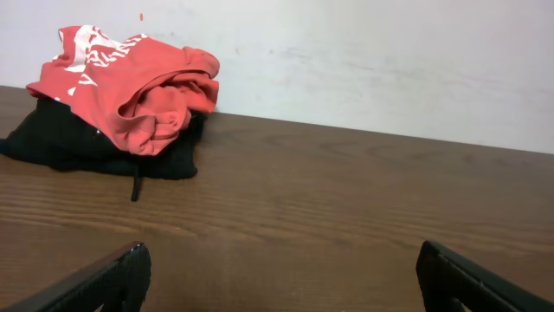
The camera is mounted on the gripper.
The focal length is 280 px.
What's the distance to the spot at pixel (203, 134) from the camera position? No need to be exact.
approx. 52 centimetres
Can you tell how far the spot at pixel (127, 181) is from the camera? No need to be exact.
approx. 37 centimetres
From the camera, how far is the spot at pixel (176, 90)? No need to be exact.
approx. 35 centimetres
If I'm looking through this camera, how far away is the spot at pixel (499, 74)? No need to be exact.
approx. 62 centimetres
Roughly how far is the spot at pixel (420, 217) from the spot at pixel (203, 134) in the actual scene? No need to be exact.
approx. 38 centimetres
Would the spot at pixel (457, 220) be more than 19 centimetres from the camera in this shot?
yes
